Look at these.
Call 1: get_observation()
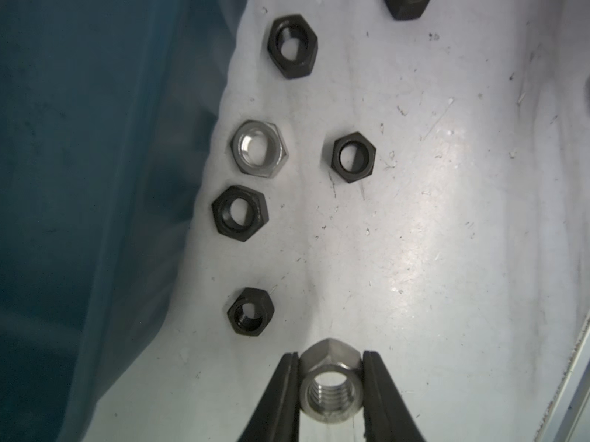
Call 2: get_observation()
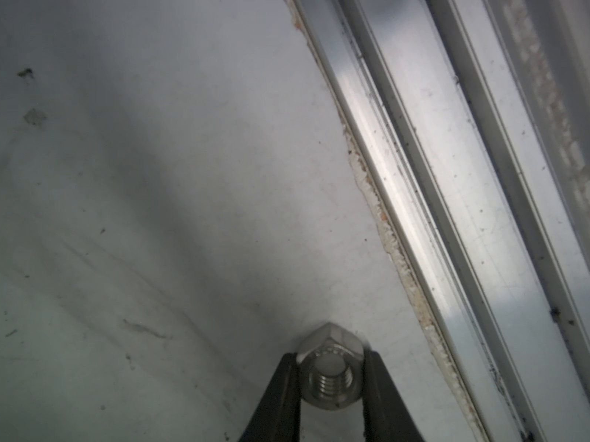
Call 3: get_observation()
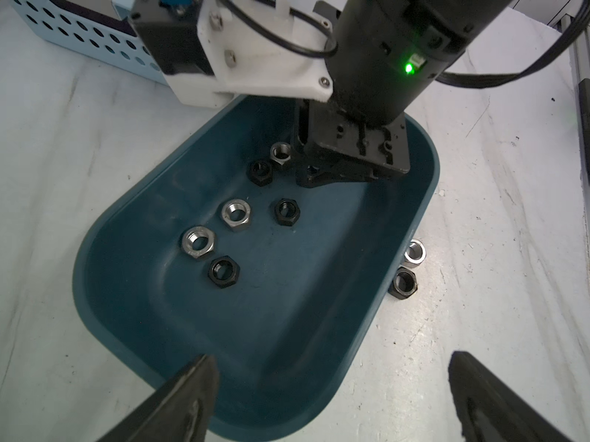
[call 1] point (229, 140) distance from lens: 12.6 cm
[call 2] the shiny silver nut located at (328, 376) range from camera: 8.6 cm
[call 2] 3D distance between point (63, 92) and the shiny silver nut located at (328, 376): 13.0 cm
